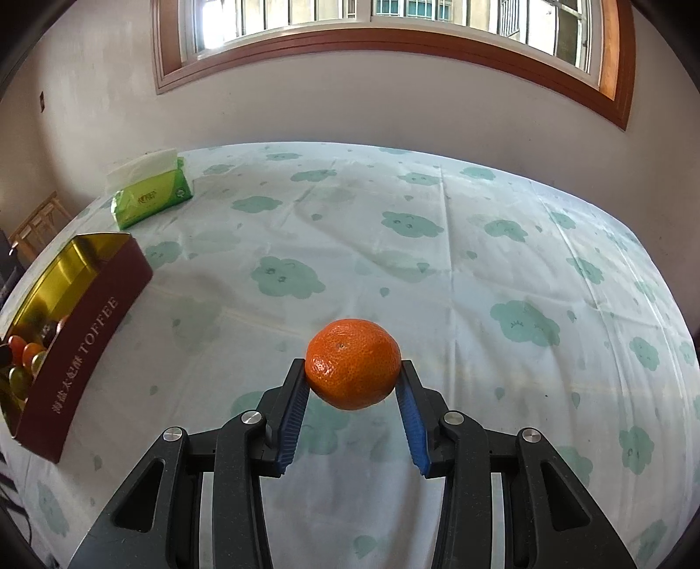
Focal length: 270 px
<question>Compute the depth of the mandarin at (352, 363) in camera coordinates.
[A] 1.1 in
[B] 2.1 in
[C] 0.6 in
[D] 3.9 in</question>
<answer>[D]</answer>
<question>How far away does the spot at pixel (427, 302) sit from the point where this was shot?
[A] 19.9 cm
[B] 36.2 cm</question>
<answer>[A]</answer>
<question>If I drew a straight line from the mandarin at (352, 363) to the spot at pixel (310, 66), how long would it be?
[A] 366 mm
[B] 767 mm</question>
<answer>[B]</answer>
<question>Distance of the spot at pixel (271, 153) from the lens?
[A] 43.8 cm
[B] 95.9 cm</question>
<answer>[A]</answer>
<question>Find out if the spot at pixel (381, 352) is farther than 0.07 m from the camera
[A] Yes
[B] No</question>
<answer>[A]</answer>
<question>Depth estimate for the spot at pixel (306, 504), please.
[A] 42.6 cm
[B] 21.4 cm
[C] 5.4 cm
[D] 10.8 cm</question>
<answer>[D]</answer>
